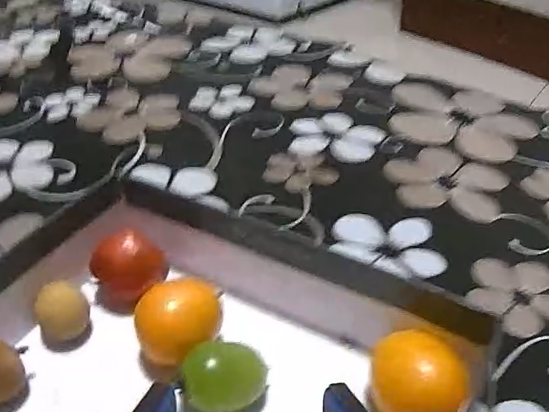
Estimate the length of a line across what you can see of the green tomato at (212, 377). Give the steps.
Actual size ≈ 2.9 cm
Edges: (183, 377), (266, 377)
Apparent size = 266 - 183 = 83 px
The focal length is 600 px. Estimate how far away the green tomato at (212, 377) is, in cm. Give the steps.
Distance from the camera = focal length × actual size / apparent size = 600 × 2.9 / 83 = 21.0 cm
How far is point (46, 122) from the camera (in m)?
0.390
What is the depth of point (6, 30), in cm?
54.2
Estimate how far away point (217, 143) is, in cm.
36.3
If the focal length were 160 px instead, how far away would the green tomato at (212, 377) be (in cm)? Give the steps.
Distance from the camera = focal length × actual size / apparent size = 160 × 2.9 / 83 = 5.6 cm
